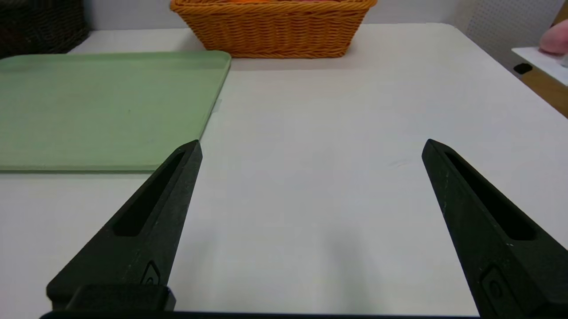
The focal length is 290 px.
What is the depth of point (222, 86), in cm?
39.9
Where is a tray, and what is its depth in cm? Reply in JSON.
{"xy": [102, 106], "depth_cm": 36.3}
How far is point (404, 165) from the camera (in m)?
0.269
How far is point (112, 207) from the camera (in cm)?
24.0
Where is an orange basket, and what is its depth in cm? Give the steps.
Pixel: (273, 33)
Opposite edges: (191, 29), (357, 29)
Apparent size = 357 - 191 = 166 px
Physical size ≈ 24.3 cm
Depth = focal length * physical size / apparent size = 290 * 24.3 / 166 = 42.5 cm
